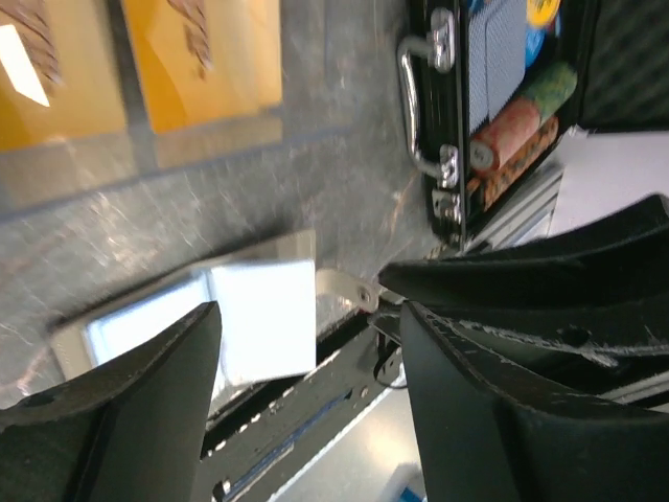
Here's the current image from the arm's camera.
Camera distance of the spot at (x=513, y=314)? Measure in cm.
=> 18.4 cm
How far away from the viewer does the spot at (x=223, y=223) sit? Measure in cm.
=> 25.7 cm
Can you tell if the spot at (x=262, y=349) is more than 42 cm away from the camera?
=> No
